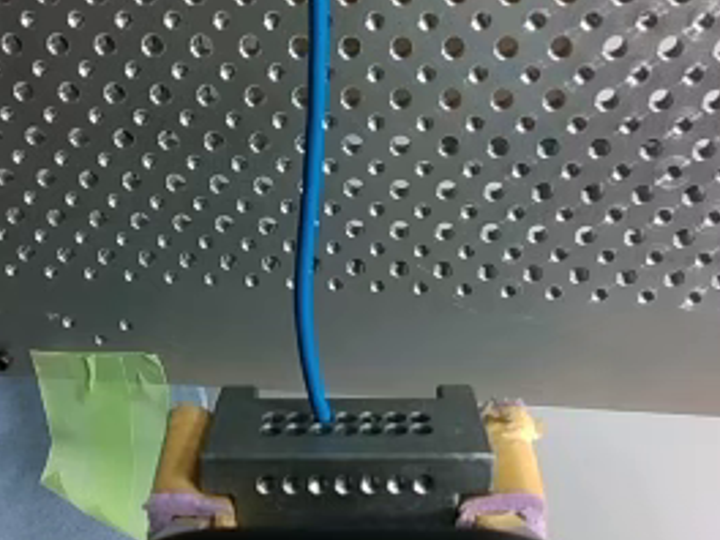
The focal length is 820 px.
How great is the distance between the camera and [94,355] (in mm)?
421

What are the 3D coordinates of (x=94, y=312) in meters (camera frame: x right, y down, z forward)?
(-0.133, 0.021, 0.407)

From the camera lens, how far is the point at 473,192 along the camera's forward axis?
0.35 metres

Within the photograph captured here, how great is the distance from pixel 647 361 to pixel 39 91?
11.69 inches

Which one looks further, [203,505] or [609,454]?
[609,454]

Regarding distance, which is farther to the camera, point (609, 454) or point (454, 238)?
point (609, 454)

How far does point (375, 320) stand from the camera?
39.2 centimetres

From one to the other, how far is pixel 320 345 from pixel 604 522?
7.39 inches

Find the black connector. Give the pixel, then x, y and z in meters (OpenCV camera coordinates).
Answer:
(345, 443), at (-0.002, 0.025, 0.119)

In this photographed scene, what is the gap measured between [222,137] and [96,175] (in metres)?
0.06

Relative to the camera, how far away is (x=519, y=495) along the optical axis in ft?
0.40

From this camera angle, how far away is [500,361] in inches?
15.59

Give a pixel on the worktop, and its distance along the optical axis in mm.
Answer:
[606,170], 340 mm

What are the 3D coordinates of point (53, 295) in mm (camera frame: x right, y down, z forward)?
(-152, 13, 404)

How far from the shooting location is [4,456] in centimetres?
48.1

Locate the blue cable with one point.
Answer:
(304, 238)

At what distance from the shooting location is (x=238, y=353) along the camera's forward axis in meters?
0.41

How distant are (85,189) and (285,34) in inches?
4.66

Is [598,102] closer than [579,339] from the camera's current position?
Yes

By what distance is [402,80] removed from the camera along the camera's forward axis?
330 mm
